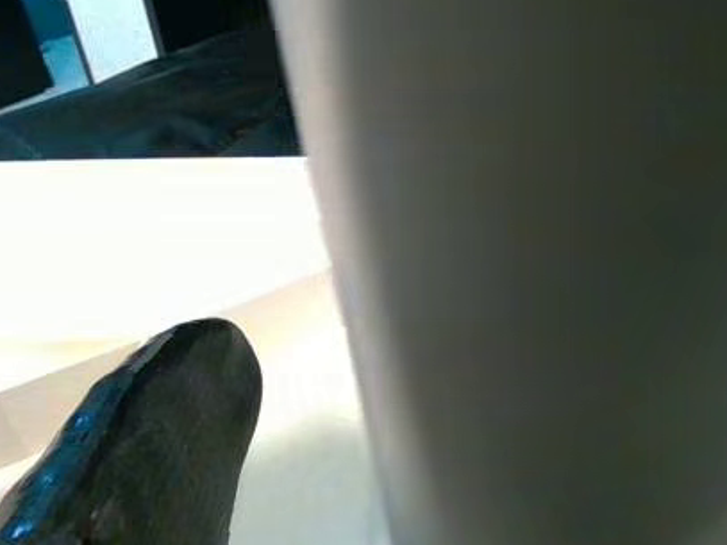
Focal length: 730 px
Need the closer of point (704,433) and point (127,397) to the camera.
A. point (127,397)
B. point (704,433)
B
Depth reading at point (134,358)?
A. 15.8 centimetres
B. 9.0 centimetres
B
Length of the straight line joining point (704,433) and point (161,454)?
A. 5.1 centimetres
B. 2.5 centimetres
C. 3.5 centimetres
A
Please tell me the depth of point (479,56) as seen from the camera.
A. 3.8 centimetres
B. 6.9 centimetres
C. 2.1 centimetres
B
